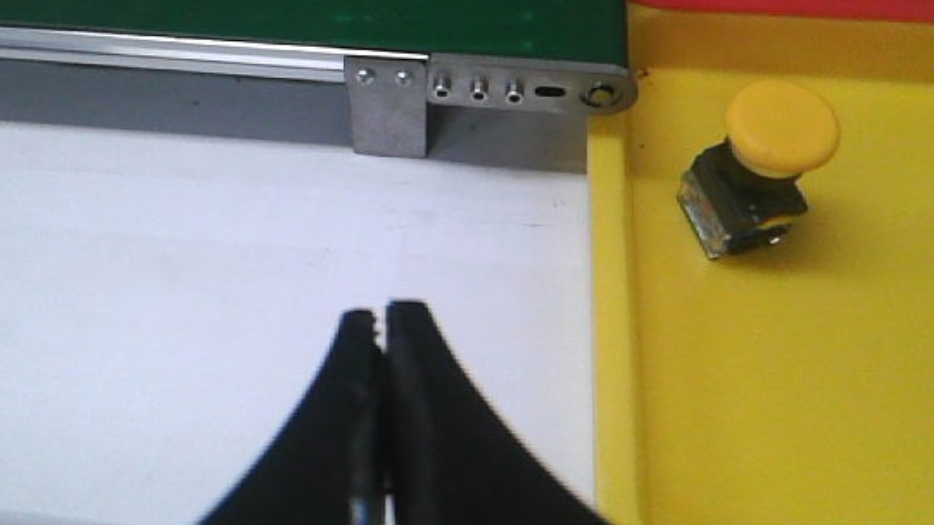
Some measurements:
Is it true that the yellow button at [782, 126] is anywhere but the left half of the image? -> Yes.
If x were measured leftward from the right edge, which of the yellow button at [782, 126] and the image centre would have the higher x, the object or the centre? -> The centre.
